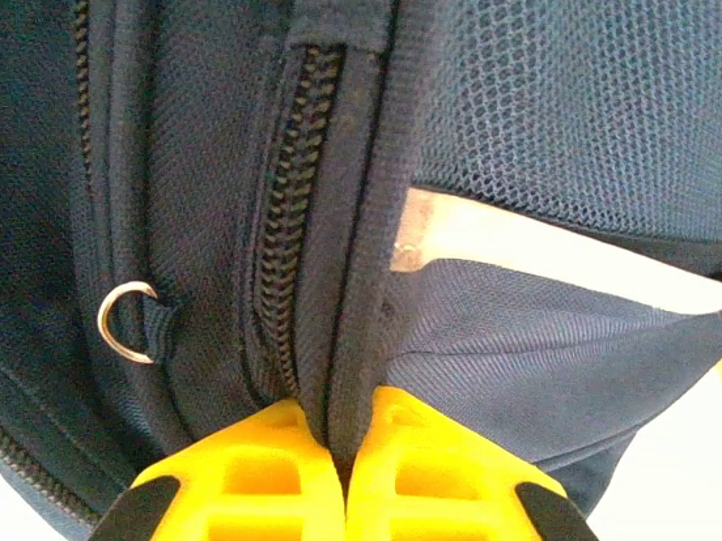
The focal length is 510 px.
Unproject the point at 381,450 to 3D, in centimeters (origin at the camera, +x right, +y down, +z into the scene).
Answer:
(0.3, 2.5, 7.2)

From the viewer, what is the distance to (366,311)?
0.070m

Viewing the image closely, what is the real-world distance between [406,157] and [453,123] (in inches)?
0.49

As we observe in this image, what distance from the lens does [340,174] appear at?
0.213ft

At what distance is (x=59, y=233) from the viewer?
0.095m

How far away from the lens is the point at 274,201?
0.225ft

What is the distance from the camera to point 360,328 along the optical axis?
0.071m

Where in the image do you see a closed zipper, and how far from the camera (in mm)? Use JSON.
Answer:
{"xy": [297, 217], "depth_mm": 69}

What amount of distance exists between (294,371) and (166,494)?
0.026 m

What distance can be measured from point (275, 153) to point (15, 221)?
6.0cm

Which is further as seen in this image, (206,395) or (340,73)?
(206,395)

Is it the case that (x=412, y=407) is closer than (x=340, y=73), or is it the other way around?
(x=340, y=73)

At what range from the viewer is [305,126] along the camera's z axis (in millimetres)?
64

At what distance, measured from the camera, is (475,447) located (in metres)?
0.073

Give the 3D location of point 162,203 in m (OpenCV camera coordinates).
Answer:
(-0.033, -0.011, 0.082)

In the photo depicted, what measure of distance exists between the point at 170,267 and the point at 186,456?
33 millimetres

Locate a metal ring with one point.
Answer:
[127, 324]

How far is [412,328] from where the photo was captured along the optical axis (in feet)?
0.300
